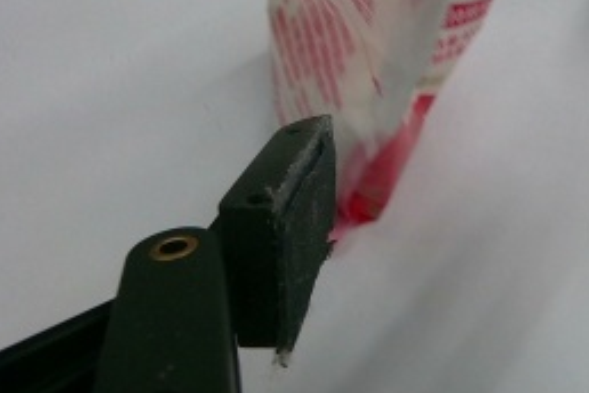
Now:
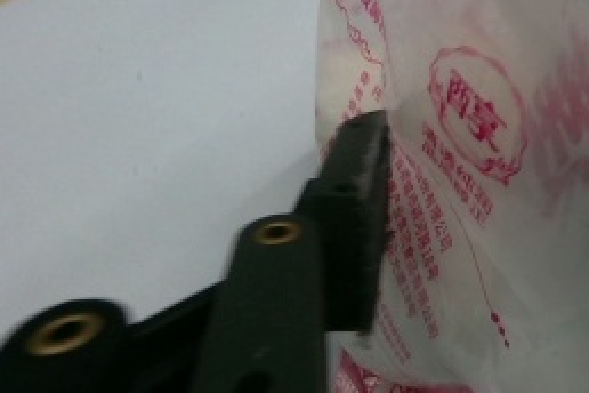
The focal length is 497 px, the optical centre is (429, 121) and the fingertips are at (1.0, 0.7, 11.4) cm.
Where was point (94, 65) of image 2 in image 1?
out of view
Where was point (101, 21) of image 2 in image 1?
out of view
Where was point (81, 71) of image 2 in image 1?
out of view
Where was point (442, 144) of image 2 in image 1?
out of view
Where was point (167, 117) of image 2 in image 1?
[140, 22]
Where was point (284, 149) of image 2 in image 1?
[240, 51]
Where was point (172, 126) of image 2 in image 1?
[144, 29]
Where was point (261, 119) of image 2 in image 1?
[222, 28]
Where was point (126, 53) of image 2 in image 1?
out of view
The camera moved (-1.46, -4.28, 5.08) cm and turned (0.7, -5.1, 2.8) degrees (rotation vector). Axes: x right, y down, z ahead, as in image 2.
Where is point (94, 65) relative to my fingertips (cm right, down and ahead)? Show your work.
Same point in image 1: out of view, so can't triangulate
Depth ≈ 24.7 cm
Right of the camera ≈ -16.8 cm
Down from the camera ≈ -2.8 cm
From the fingertips = (right, down, depth) − fingertips = (-16.8, -2.8, 24.7) − (1.0, 0.7, 11.4) = (-17.8, -3.5, 13.3) cm
Between the fingers? no
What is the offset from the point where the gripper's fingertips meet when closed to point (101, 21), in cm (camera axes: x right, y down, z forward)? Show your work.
Same point in image 1: out of view, so can't triangulate
Depth ≈ 26.8 cm
Right of the camera ≈ -17.9 cm
Down from the camera ≈ -5.4 cm
From the fingertips = (right, down, depth) − fingertips = (-17.9, -5.4, 26.8) − (1.0, 0.7, 11.4) = (-18.9, -6.1, 15.4) cm
Between the fingers? no
